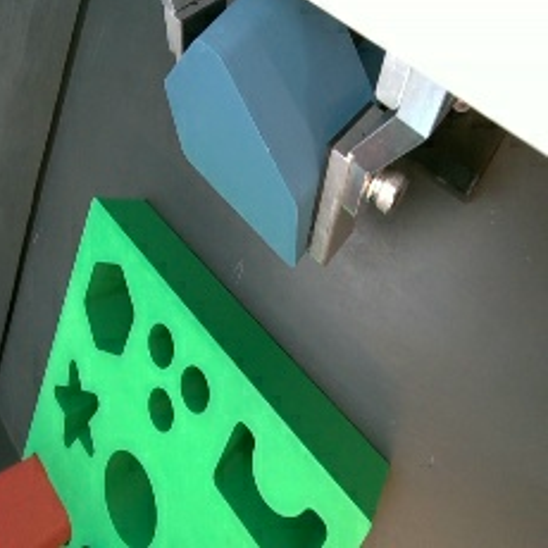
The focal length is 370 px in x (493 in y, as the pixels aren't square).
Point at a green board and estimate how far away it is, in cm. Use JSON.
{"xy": [165, 415], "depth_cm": 25.3}
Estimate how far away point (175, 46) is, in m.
0.149
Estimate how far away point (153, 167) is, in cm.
30.3
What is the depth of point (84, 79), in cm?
34.5
